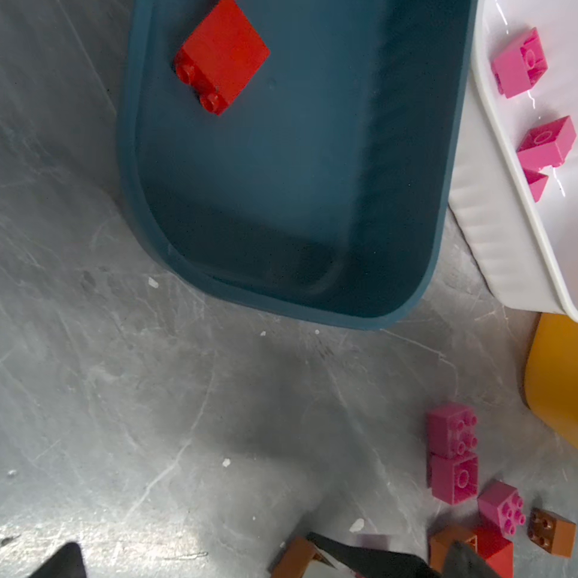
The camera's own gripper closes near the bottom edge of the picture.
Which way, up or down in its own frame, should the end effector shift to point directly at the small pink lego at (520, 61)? up
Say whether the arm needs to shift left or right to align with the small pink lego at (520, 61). right
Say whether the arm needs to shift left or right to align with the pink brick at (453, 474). right
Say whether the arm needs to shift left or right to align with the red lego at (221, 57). left
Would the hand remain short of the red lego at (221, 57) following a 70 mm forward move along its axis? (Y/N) Y
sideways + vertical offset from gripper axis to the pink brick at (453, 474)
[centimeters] 13.4 cm right, then 13.5 cm down
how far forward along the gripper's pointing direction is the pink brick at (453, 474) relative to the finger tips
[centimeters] 16.2 cm
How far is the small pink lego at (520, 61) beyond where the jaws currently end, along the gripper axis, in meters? 0.300 m
